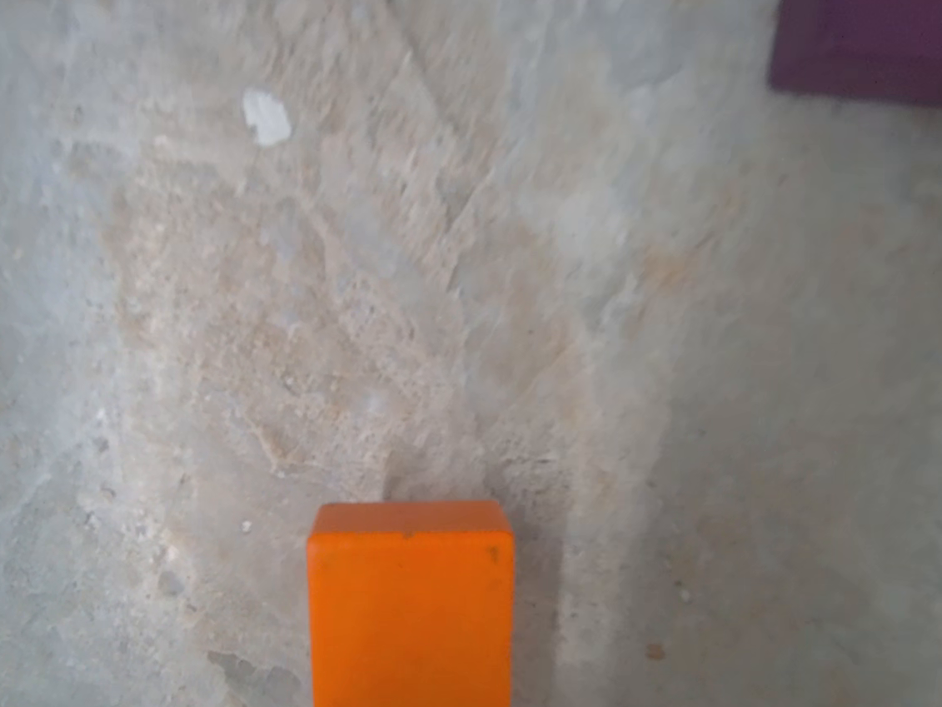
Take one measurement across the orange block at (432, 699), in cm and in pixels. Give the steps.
Real size ≈ 2.8 cm
Endpoints: (315, 699), (509, 699)
Size in the image = 509 - 315 = 194 px
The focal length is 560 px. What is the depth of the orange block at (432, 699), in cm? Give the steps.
Depth = focal length * real size / size in the image = 560 * 2.8 / 194 = 8.1 cm
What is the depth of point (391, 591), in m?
0.08
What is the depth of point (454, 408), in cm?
10.7
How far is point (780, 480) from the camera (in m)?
0.11
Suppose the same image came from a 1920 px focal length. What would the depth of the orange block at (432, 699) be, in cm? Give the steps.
Depth = focal length * real size / size in the image = 1920 * 2.8 / 194 = 27.7 cm
